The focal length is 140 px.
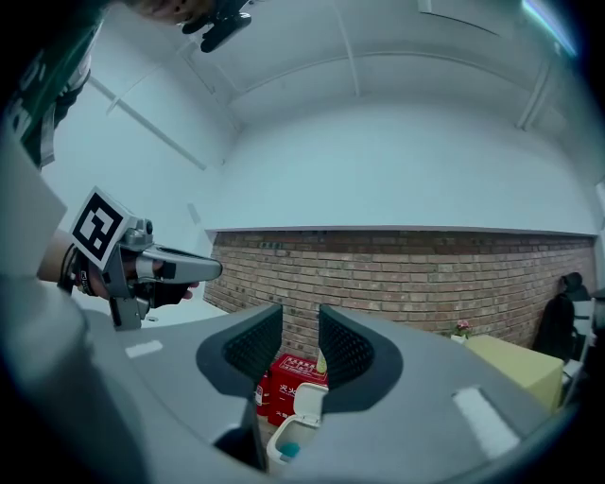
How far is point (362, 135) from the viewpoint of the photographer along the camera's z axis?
99.0cm

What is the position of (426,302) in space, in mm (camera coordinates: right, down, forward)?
(744, 394, 653)

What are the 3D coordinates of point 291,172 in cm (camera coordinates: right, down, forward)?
(-9.4, -53.3, 112.6)

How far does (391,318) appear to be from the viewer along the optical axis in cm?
70.5

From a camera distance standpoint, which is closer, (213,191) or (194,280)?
(194,280)

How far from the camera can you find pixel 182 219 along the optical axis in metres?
1.204

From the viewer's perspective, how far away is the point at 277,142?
53.07 inches

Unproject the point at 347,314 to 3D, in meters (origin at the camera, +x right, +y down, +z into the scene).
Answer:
(0.030, 0.052, 0.086)

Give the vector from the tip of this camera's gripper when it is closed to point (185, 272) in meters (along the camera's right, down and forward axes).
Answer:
(-0.130, -0.011, 0.030)

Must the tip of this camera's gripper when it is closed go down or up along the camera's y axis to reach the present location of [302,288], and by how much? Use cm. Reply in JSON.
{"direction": "down", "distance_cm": 31.2}

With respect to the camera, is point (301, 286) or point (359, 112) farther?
point (359, 112)

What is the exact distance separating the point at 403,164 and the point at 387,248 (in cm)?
59.8

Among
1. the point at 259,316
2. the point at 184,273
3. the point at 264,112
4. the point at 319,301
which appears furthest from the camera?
the point at 264,112

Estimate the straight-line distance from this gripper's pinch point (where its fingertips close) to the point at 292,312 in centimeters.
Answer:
95.9

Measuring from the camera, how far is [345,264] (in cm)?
91.0

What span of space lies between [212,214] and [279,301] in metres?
1.158

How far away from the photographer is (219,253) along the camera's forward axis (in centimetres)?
137.5

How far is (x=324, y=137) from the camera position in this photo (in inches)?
44.27

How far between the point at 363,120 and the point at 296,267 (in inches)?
56.33

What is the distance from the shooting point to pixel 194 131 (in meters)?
1.206

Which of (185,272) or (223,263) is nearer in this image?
(185,272)

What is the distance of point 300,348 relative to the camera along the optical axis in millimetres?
831

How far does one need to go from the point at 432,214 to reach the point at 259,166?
57.99 inches

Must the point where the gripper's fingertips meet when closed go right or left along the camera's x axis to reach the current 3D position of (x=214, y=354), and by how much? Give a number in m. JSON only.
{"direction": "left", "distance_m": 0.026}

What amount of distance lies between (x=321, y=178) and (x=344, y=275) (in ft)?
2.313

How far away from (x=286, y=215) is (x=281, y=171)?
44.9 centimetres

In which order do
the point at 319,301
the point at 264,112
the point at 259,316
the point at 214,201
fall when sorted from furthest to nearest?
the point at 264,112 → the point at 214,201 → the point at 319,301 → the point at 259,316
